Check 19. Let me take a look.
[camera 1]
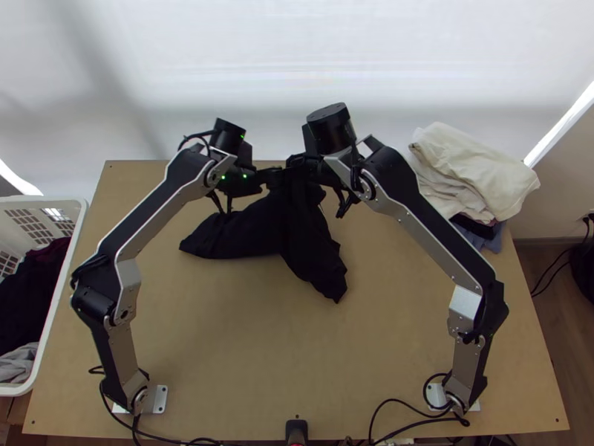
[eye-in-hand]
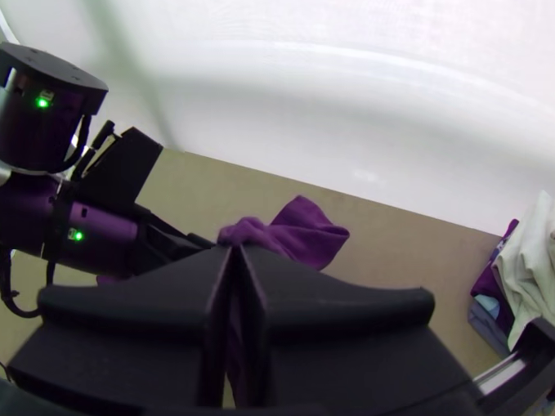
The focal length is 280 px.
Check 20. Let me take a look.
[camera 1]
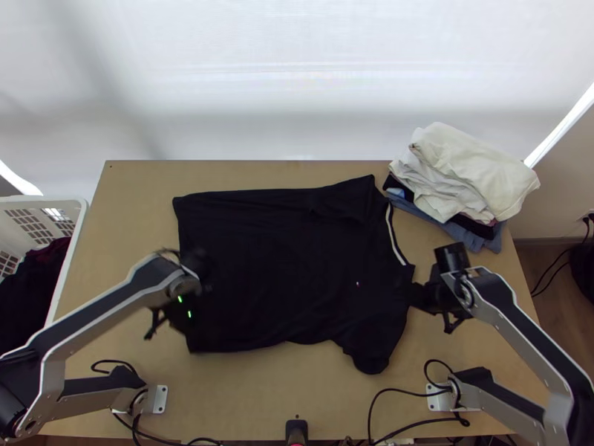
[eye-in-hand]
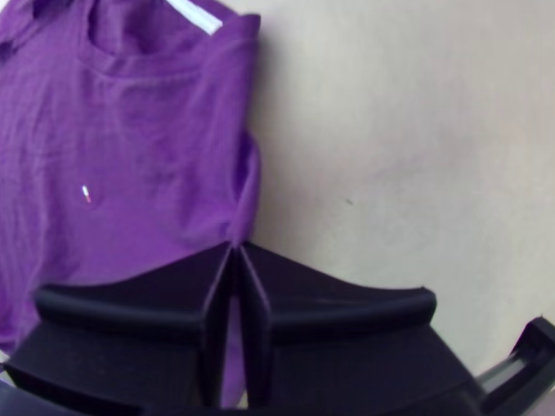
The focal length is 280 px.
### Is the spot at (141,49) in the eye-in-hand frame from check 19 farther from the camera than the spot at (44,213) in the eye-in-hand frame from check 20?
Yes

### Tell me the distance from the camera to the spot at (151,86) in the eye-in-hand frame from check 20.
132 millimetres

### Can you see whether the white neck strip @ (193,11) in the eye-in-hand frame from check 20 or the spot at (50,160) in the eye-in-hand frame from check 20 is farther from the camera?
The spot at (50,160) in the eye-in-hand frame from check 20

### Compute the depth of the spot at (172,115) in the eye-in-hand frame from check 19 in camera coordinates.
622 millimetres

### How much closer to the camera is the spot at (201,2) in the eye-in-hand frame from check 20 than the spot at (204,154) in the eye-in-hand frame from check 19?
582 millimetres

